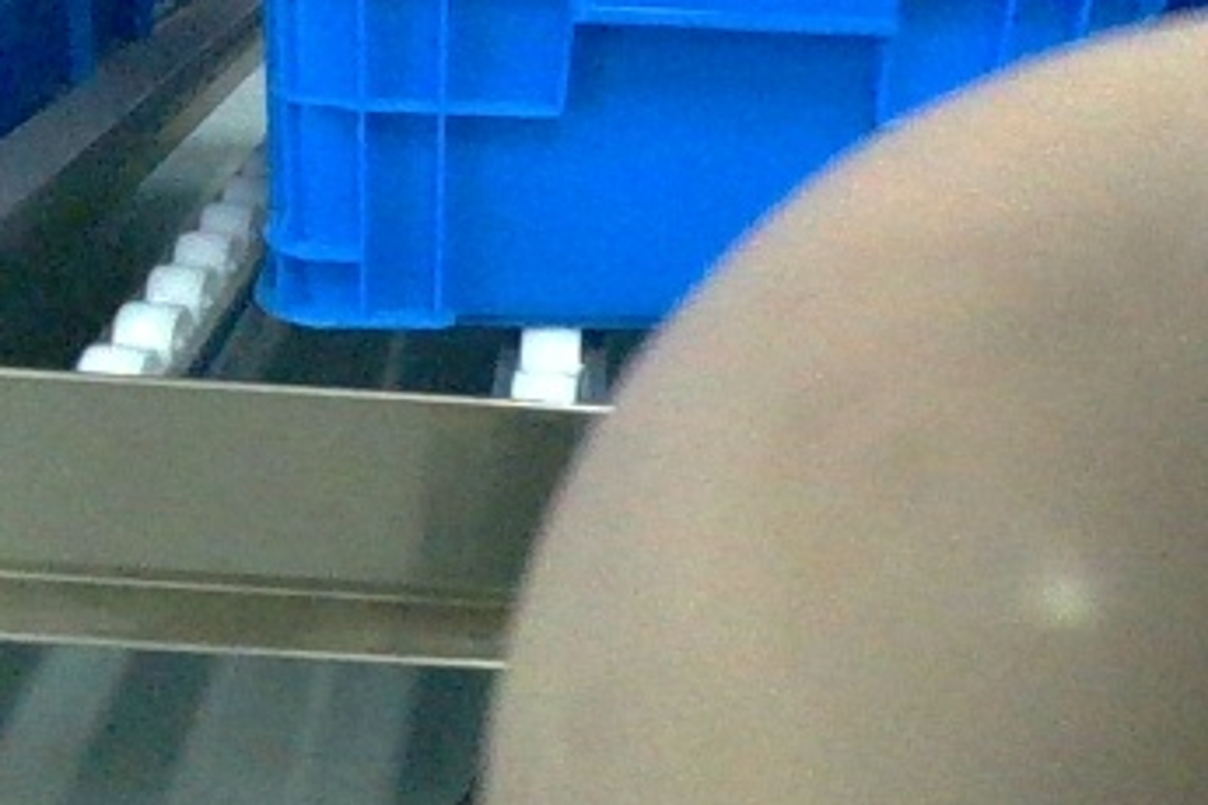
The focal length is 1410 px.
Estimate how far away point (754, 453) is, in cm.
7.0
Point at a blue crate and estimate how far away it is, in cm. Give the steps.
Position in the image: (582, 22)
Edge pixels: (271, 53), (1069, 40)
Span in the image = √((1069 - 271)² + (53 - 40)²) = 798 px
Actual span ≈ 27.3 cm
Depth = focal length · actual span / span in the image = 1410 · 27.3 / 798 = 48.2 cm
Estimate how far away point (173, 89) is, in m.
0.72
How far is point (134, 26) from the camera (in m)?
0.79
